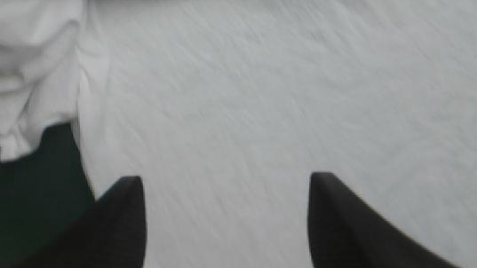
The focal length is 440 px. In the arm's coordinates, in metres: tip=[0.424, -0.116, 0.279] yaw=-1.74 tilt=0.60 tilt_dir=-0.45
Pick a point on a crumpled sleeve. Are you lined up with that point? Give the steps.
Crumpled sleeve: pixel (5, 59)
Going straight down, the gripper lands at: (174, 193)
Gap right in the image: about -0.120 m
Gap up in the image: about 0.098 m
Image right, in the arm's axes = (cos(yaw), sin(yaw)) = (cos(-1.74), sin(-1.74)) = (-0.168, -0.986)
Image up, in the arm's axes = (-sin(yaw), cos(yaw)) = (0.986, -0.168)
Move = gap right * image right + gap up * image up = -0.120 * (-0.168, -0.986) + 0.098 * (0.986, -0.168) = (0.117, 0.102) m
New position = tip + move = (0.424, -0.116) + (0.117, 0.102) = (0.541, -0.014) m
Length of the move = sqrt(0.117^2 + 0.102^2) = 0.155 m
Lined up (within 0.02 m)? 0.155 >= 0.02, so no
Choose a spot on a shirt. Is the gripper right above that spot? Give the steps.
Shirt: pixel (298, 59)
Going straight down, the gripper lands at: (174, 193)
Gap right in the image: about 0.101 m
Gap up in the image: about 0.104 m
Image right, in the arm's axes = (cos(yaw), sin(yaw)) = (cos(-1.74), sin(-1.74)) = (-0.168, -0.986)
Image up, in the arm's axes = (-sin(yaw), cos(yaw)) = (0.986, -0.168)
Move = gap right * image right + gap up * image up = 0.101 * (-0.168, -0.986) + 0.104 * (0.986, -0.168) = (0.086, -0.117) m
New position = tip + move = (0.424, -0.116) + (0.086, -0.117) = (0.510, -0.233) m
Length of the move = sqrt(0.086^2 + (-0.117)^2) = 0.145 m
Lined up (within 0.02 m)? 0.145 >= 0.02, so no
